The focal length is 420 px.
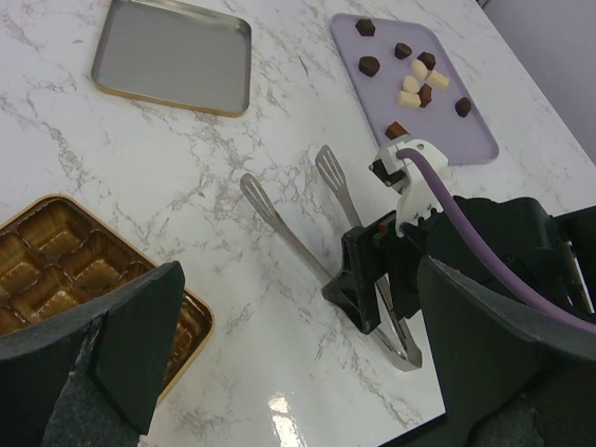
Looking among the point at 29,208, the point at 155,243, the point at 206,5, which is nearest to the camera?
the point at 29,208

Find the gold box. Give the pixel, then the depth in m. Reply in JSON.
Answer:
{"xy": [53, 260], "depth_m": 0.327}

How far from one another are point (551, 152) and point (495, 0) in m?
0.431

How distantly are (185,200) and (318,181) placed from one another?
6.49 inches

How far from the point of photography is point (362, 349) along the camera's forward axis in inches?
16.97

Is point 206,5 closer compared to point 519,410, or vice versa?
point 519,410

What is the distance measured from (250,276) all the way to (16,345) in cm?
35.3

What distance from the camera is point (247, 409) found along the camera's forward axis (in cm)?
36.9

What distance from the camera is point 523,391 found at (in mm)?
79

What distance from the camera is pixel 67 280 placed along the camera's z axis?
1.150ft

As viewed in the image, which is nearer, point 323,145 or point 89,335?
point 89,335

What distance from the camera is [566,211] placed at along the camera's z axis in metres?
0.651

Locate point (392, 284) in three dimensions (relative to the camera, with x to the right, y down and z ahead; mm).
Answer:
(80, 52, 350)

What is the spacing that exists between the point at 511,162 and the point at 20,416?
0.729 meters

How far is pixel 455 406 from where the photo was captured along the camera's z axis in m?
0.114

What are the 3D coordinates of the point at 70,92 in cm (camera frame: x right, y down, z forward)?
(-25.5, -14.7, 46.1)

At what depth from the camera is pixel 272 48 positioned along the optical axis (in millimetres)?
605

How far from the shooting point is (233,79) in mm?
550
